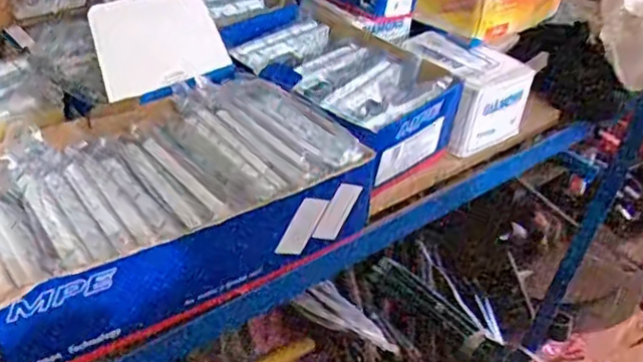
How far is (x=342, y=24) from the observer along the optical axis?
70.8 centimetres

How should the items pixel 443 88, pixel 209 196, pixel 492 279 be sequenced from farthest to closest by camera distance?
pixel 492 279, pixel 443 88, pixel 209 196

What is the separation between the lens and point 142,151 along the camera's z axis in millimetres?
505

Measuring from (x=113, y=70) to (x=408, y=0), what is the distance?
1.002 ft

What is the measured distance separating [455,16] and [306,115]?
241mm

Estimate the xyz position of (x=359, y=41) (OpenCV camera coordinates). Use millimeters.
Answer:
(38, -140, 656)

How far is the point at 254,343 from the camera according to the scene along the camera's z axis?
1002 millimetres

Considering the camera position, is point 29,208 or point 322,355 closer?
point 29,208

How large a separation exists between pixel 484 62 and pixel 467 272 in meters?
0.665

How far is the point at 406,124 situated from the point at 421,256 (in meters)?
0.657

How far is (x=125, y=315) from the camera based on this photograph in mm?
420

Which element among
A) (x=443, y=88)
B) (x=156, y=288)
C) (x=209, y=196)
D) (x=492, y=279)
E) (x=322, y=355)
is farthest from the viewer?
(x=492, y=279)

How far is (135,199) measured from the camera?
462 millimetres

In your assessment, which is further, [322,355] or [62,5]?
[322,355]

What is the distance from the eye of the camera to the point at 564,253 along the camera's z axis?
4.174ft

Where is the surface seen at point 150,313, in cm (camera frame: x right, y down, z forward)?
(-11.6, 9.0, 43.4)

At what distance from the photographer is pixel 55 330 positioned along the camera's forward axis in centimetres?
39.2

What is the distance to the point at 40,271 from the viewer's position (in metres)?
0.401

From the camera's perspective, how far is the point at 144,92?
0.543 m

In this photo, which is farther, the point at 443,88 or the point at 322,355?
the point at 322,355

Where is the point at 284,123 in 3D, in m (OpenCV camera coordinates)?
(-0.031, -0.047, 0.535)

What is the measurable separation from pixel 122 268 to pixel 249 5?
1.460ft

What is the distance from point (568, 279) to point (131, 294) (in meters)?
1.055
